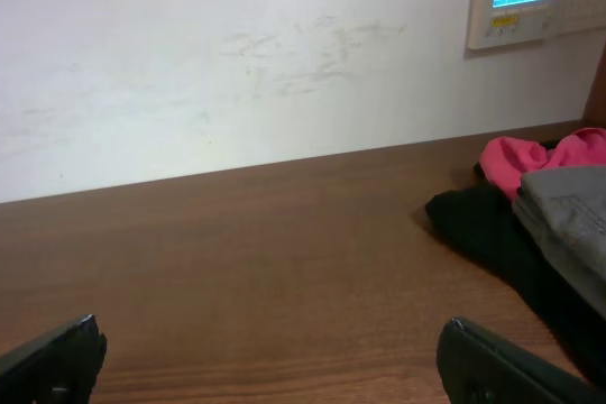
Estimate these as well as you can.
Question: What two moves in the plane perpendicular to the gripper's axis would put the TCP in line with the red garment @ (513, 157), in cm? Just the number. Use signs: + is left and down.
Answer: -28.2, 5.8

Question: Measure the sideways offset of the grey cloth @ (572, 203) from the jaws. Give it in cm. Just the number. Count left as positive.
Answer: -25.8

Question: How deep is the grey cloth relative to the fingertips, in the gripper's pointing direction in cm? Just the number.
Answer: 20.9

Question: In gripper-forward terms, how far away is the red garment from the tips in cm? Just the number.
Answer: 33.5

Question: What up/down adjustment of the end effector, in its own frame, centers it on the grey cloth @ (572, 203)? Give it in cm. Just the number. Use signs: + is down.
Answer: 5.9

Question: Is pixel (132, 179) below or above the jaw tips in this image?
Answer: above

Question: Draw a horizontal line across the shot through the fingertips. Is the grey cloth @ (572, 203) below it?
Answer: no

